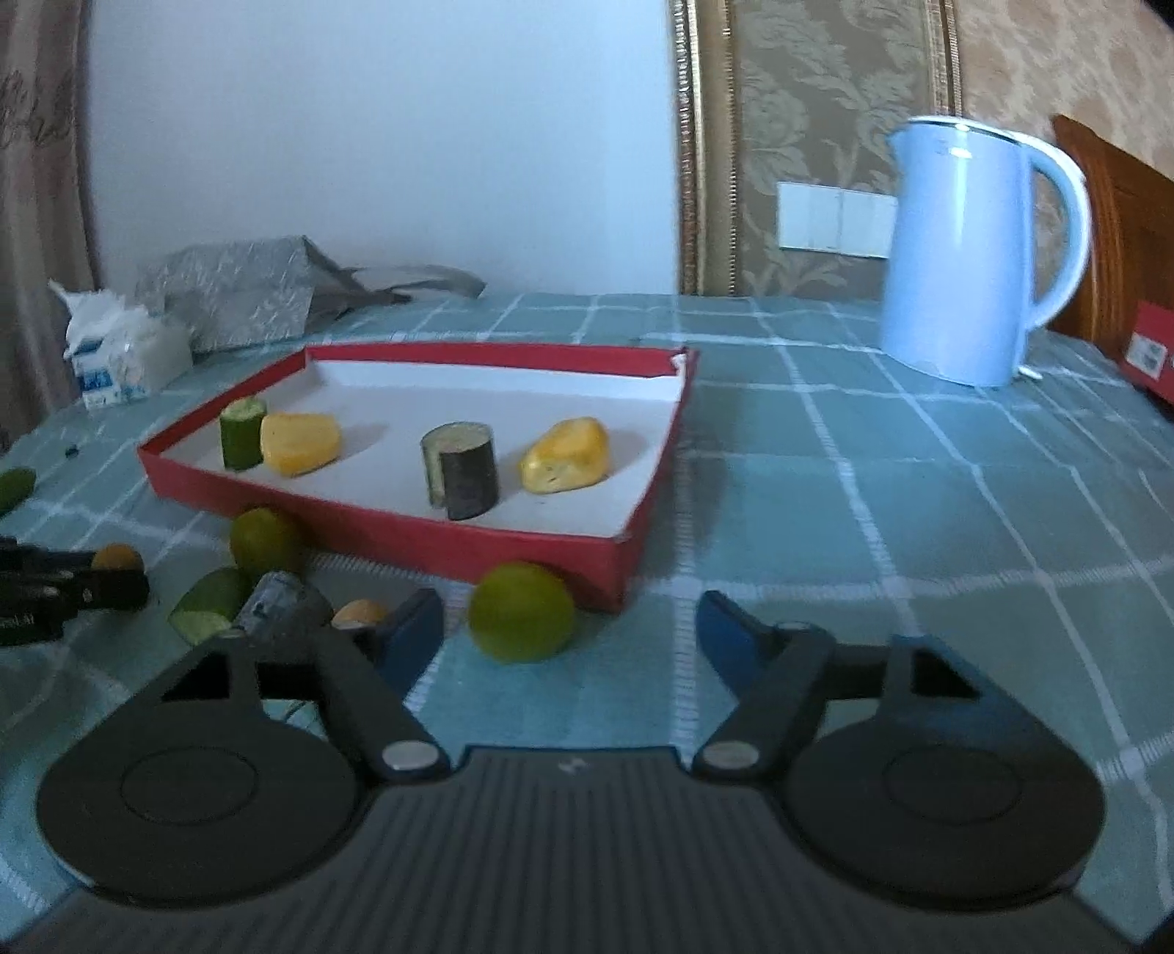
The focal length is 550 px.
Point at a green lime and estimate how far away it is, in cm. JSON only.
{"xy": [522, 613], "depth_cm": 16.7}
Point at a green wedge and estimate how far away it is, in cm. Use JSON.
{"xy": [210, 613], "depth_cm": 16.8}
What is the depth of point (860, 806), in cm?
4.3
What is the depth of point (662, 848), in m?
0.042
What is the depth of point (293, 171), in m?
0.745
